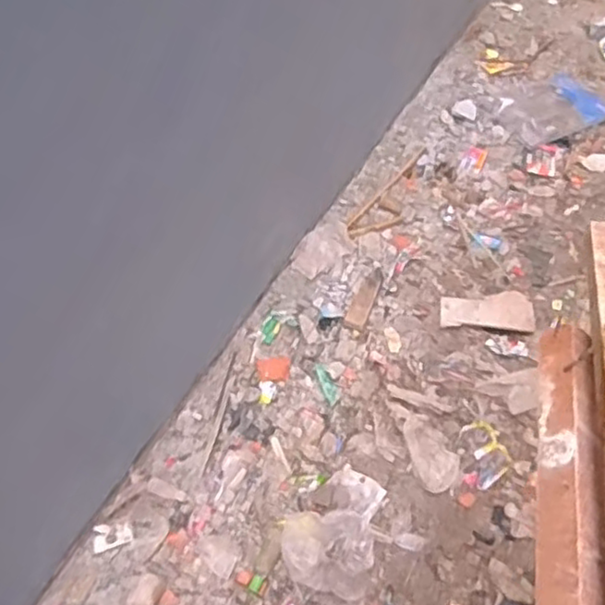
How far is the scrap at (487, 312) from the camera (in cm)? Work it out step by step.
Edges: (439, 306), (534, 313)
True span ≈ 25.1 cm
Span in pixels = √((534 − 439)² + (313 − 306)²) = 95 px
Focal length ≈ 660 px
Depth = focal length × true span / span in pixels = 660 × 25.1 / 95 = 174.4 cm
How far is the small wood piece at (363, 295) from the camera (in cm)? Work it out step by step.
Edges: (378, 268), (351, 329)
True span ≈ 17.2 cm
Span in pixels = √((378 − 351)² + (329 − 268)²) = 67 px
Depth = focal length × true span / span in pixels = 660 × 17.2 / 67 = 169.4 cm
